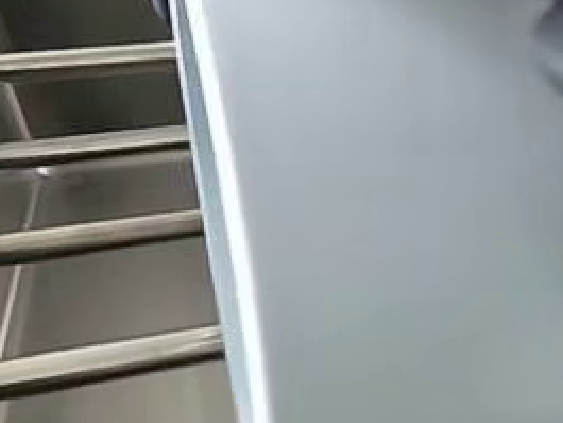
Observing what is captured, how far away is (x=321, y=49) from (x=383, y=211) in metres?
0.022

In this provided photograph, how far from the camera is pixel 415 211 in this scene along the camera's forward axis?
0.242ft

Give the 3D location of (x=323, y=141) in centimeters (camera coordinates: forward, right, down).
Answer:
(7.6, 0.5, -0.8)

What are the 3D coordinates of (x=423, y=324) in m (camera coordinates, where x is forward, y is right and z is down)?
(0.074, 0.016, 0.013)

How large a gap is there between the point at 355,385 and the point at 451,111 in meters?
0.034

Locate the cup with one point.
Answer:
(394, 228)

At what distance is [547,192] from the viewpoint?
0.243 feet

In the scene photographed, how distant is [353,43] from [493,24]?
0.061 feet

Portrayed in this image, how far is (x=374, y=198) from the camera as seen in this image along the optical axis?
7.4 cm

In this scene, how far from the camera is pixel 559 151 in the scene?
7.5 cm

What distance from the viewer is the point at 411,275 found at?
0.074m

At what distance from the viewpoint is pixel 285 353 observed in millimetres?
74

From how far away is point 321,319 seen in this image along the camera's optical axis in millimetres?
74

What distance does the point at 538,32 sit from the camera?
0.066 meters

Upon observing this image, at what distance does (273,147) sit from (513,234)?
30 mm
